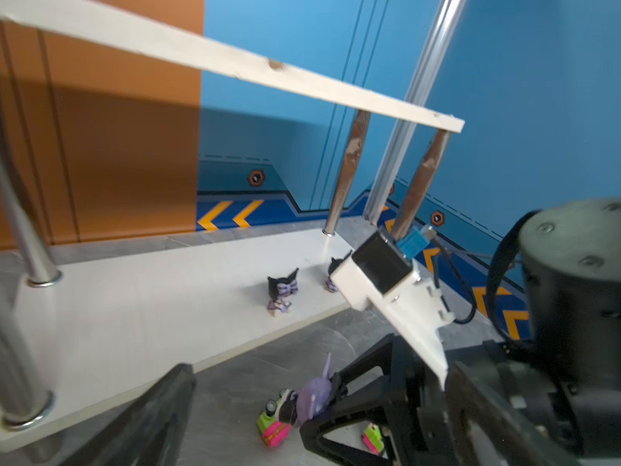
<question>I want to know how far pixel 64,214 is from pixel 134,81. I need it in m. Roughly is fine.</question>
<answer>Around 0.25 meters.</answer>
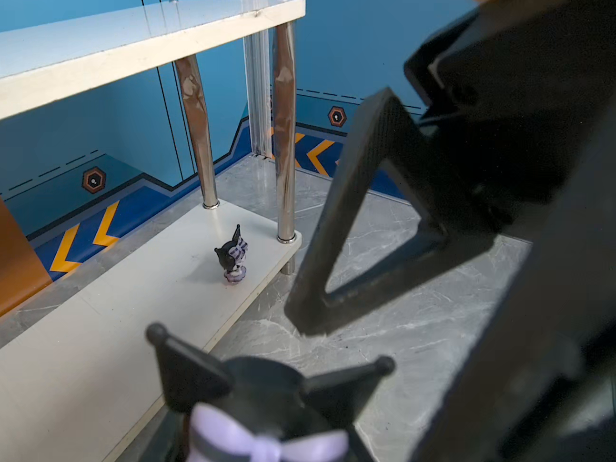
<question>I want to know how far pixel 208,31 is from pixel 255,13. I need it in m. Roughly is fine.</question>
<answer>Around 0.06 meters.</answer>
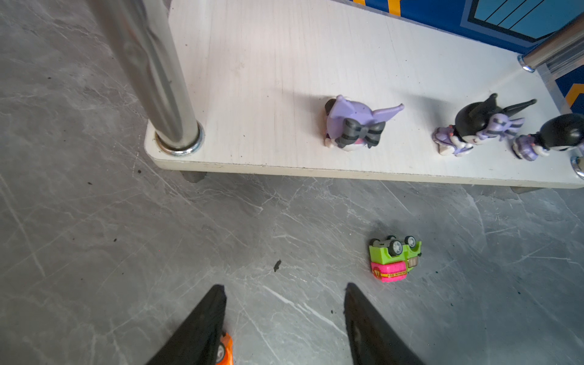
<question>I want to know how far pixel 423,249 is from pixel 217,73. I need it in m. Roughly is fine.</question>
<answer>Around 0.28 meters.</answer>
